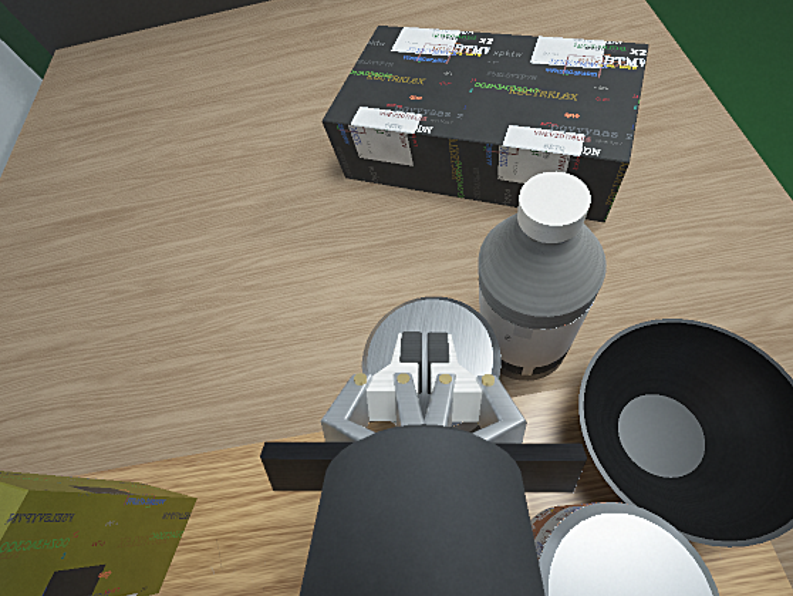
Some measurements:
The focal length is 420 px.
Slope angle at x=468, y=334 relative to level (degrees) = 0°
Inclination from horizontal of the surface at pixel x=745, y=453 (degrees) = 52°
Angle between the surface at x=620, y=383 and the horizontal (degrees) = 51°
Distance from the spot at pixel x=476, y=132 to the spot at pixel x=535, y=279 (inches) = 7.3 in
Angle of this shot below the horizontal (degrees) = 60°
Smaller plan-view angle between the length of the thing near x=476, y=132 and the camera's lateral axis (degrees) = 20°
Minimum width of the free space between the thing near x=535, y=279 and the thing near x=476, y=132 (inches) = 3.6 in
